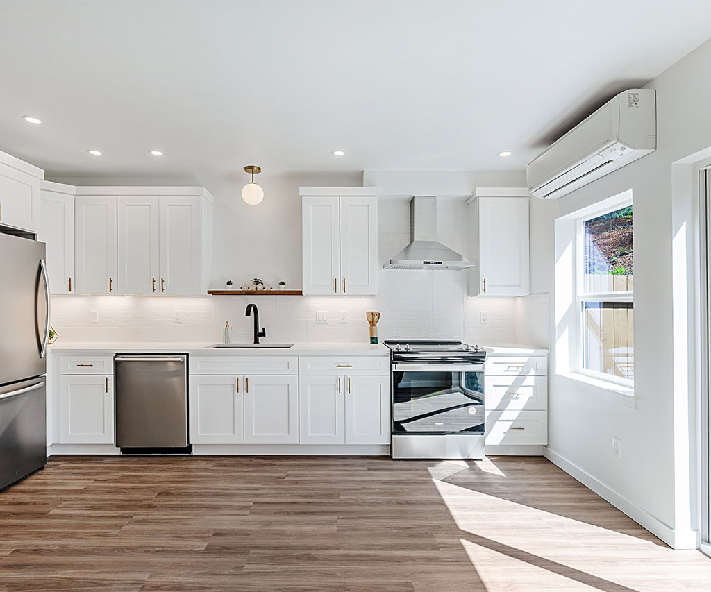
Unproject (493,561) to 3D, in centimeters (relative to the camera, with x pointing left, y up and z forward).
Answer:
(-68, -132, 239)

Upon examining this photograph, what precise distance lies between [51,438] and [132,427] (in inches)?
27.3

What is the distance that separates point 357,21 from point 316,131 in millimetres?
1402

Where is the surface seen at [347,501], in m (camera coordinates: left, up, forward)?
(0.05, -1.33, 3.12)

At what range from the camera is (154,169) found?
4449 millimetres

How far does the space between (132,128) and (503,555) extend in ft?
11.5

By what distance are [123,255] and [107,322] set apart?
2.43ft

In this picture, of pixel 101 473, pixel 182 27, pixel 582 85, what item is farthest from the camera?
pixel 101 473

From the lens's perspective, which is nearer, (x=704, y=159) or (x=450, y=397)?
(x=704, y=159)

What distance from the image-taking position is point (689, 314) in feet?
8.22

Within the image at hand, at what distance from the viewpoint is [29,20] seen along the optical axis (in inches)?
82.0

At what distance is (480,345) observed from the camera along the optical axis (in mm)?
4402

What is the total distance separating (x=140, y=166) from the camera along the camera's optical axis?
4.33m

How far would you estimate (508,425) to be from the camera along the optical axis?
13.3ft

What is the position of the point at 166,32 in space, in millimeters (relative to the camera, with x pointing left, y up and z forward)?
(848, 1183, 2176)

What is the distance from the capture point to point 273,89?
9.04 ft

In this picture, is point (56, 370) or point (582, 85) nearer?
point (582, 85)

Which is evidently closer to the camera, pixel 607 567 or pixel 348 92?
pixel 607 567

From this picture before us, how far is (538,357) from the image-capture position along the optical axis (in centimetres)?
404

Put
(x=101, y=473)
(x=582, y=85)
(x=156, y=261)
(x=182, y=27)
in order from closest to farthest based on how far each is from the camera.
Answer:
(x=182, y=27) < (x=582, y=85) < (x=101, y=473) < (x=156, y=261)

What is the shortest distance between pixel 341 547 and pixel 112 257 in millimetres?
3254

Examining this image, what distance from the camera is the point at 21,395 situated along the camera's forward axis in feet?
11.4

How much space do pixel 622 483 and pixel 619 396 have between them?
53 cm
